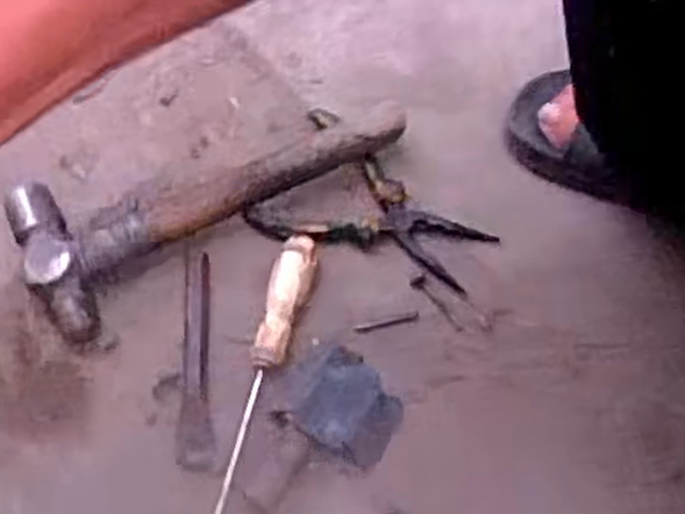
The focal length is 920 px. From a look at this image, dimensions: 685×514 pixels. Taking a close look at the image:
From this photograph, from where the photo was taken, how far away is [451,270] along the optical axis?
70.9 cm

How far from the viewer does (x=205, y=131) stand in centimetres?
75.6

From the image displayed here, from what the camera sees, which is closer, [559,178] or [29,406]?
[29,406]

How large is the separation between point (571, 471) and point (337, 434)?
0.536 feet

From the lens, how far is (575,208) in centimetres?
72.3

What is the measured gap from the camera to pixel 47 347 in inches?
26.86

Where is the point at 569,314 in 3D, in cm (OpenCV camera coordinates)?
(16.8, 4.3, 68.9)

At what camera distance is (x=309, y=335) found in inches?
26.54

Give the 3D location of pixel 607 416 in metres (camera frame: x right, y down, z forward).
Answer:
(0.187, 0.113, 0.658)

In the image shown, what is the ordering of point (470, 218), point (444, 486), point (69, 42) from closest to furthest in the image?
point (69, 42), point (444, 486), point (470, 218)

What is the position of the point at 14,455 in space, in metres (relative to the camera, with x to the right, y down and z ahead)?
(-0.229, 0.139, 0.635)

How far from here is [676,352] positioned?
66.8 cm

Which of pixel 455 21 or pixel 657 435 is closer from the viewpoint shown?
pixel 657 435

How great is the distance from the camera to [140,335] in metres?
0.681

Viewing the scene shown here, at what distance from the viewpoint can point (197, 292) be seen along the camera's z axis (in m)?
0.684

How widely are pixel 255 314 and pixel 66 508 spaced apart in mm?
186

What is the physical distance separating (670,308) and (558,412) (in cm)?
11.4

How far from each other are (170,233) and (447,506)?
27.8cm

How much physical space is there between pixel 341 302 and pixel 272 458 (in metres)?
0.128

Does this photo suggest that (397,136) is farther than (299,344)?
Yes

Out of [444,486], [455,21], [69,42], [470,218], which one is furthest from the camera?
[455,21]

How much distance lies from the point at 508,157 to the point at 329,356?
22.3cm

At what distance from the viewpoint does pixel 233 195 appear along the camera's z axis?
2.257 ft
